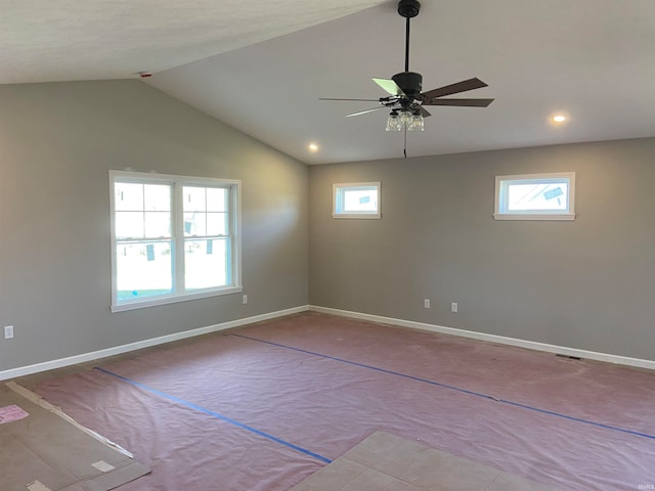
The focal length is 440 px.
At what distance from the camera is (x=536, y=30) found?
10.2 ft

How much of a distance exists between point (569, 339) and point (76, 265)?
554cm

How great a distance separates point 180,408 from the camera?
12.0 ft

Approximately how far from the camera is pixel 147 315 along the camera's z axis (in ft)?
17.4

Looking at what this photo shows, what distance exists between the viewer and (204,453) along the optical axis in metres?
2.95

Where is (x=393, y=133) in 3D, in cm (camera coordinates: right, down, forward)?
(83, -141, 553)

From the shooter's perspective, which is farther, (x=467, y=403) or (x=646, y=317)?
(x=646, y=317)

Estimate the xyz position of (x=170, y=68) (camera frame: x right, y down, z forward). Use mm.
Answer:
(-1518, -1716, 4262)

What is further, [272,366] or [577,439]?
[272,366]

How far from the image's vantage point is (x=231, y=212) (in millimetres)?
6340

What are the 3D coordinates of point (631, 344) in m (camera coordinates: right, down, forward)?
(3.28, 1.07, 4.76)

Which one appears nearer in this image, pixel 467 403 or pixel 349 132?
pixel 467 403

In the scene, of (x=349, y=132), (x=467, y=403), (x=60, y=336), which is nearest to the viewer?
(x=467, y=403)

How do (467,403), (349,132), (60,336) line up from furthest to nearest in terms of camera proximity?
(349,132)
(60,336)
(467,403)

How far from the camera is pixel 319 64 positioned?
407cm

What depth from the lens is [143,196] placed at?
5.32m

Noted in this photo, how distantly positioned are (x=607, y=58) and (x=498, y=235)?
2.60 m

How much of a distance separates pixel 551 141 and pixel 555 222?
3.07 feet

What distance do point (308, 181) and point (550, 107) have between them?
13.2 ft

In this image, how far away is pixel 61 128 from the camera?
4.48m

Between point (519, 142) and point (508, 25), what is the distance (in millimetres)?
2379

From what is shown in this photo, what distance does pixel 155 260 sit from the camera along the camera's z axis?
547cm

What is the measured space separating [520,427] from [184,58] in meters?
4.10
